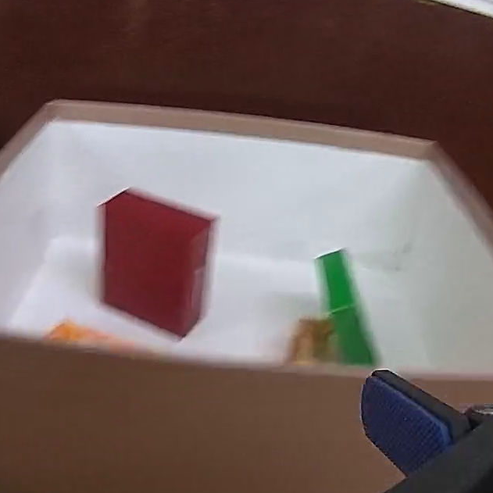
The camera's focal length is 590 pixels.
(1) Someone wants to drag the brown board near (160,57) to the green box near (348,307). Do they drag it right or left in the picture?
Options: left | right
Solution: right
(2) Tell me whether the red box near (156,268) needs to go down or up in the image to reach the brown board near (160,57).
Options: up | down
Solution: up
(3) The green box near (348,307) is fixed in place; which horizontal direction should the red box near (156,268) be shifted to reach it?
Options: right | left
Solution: right
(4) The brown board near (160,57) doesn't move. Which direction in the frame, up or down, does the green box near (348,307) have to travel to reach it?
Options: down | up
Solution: up
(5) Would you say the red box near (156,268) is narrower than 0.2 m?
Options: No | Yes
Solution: Yes
